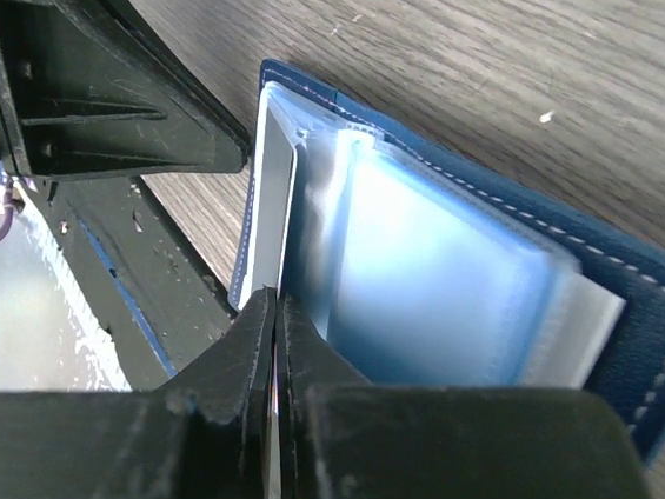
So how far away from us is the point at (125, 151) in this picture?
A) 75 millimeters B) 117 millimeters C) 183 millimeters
C

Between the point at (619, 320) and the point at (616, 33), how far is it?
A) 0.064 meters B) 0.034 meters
A

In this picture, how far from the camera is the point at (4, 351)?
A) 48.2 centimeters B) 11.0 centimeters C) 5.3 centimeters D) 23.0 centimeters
A

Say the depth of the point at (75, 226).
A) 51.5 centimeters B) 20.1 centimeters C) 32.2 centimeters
C

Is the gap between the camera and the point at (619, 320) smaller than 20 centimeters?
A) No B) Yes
B

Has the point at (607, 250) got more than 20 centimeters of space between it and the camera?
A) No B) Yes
A

